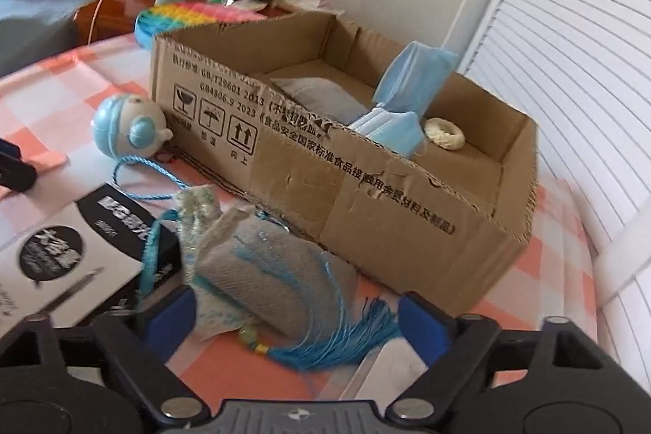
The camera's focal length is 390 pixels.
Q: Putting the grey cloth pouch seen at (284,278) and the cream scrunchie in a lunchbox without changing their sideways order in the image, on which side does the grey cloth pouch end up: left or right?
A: left
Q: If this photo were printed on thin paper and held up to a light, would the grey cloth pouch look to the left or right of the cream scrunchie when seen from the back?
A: right
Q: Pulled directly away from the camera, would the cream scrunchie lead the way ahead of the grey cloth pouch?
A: yes
